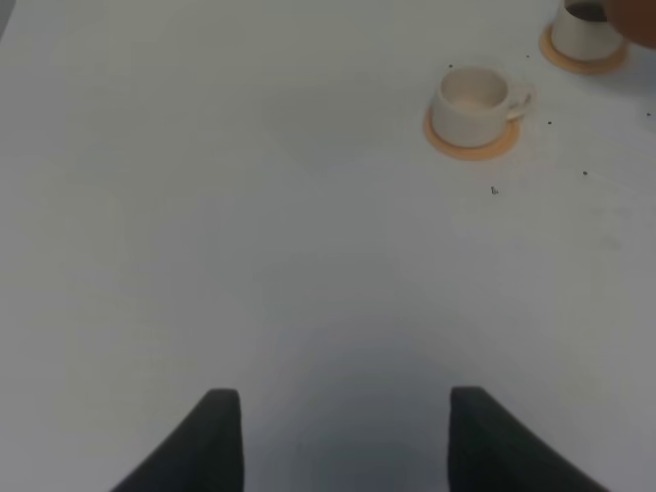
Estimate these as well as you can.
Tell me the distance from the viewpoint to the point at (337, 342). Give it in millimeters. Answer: 305 millimeters
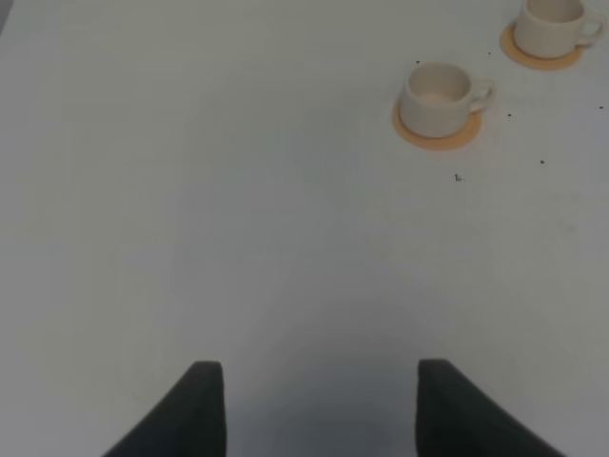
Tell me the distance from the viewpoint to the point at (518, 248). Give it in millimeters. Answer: 324 millimeters
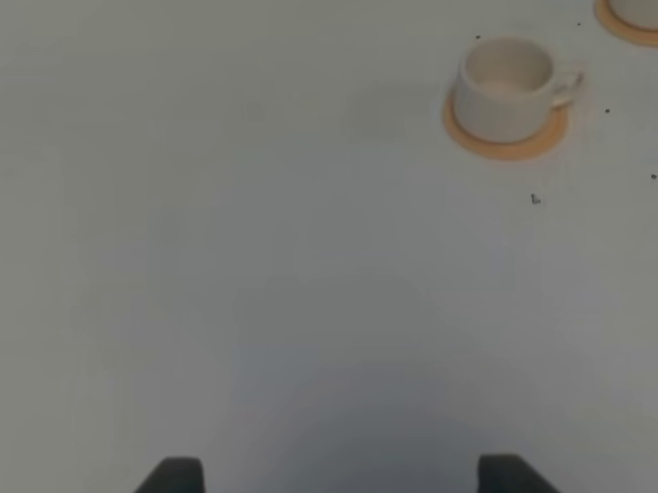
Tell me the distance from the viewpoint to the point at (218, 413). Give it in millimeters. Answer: 300 millimeters
